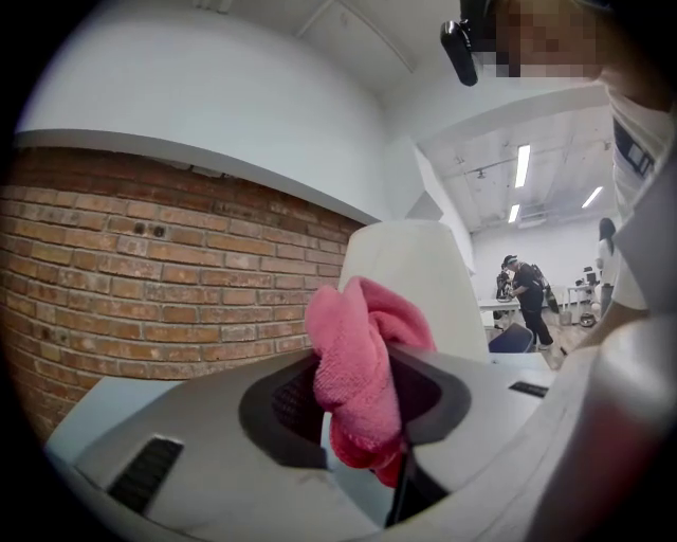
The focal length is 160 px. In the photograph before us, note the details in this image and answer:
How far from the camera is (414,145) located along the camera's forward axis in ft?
3.00

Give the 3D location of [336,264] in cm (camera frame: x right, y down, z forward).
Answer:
(-5.2, -1.3, 75.5)

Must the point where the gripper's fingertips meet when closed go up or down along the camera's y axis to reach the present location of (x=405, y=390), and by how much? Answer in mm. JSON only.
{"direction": "down", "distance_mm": 20}

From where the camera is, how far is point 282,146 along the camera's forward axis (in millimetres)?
473

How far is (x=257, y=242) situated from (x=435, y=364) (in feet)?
1.94

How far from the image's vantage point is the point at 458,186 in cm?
266.1

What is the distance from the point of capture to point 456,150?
6.015 feet

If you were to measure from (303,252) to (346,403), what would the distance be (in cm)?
61.1

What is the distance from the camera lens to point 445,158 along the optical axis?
2023mm

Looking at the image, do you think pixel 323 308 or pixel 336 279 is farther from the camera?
pixel 336 279

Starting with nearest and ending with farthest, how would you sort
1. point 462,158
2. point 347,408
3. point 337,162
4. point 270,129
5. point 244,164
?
point 347,408
point 244,164
point 270,129
point 337,162
point 462,158

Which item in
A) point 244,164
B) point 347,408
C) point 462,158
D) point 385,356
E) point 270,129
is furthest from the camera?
point 462,158

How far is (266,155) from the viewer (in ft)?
1.40

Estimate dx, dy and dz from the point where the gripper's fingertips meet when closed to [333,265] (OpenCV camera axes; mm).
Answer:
(-74, -61, 633)

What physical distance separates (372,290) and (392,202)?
3.273 ft

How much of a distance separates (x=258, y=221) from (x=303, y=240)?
0.631 feet

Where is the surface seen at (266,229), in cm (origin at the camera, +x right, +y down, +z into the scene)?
(-30.2, -13.9, 54.1)

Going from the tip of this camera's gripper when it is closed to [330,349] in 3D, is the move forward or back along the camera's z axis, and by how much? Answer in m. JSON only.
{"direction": "back", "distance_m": 0.021}

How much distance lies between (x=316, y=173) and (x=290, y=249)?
32.0cm

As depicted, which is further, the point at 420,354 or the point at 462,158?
the point at 462,158

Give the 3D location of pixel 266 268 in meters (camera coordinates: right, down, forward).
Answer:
(-0.289, 0.006, 0.526)

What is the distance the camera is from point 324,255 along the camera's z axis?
71.0 cm

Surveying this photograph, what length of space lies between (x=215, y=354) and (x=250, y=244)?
0.38 metres

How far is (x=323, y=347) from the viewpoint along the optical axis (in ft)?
0.31

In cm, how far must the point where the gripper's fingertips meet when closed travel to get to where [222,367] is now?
54.2

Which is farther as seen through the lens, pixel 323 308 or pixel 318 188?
pixel 318 188

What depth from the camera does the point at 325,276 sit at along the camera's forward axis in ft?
2.29
